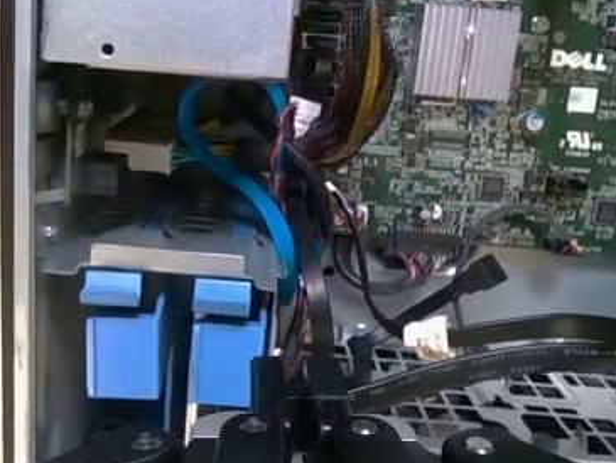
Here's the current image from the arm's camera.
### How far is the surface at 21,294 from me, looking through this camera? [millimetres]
about 173 mm

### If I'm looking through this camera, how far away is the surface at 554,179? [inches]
about 12.9 in

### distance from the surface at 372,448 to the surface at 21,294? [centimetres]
about 10.7 cm

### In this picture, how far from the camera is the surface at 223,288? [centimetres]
about 19.0 cm

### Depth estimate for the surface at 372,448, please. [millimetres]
about 112 mm

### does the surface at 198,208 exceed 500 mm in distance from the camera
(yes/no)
no

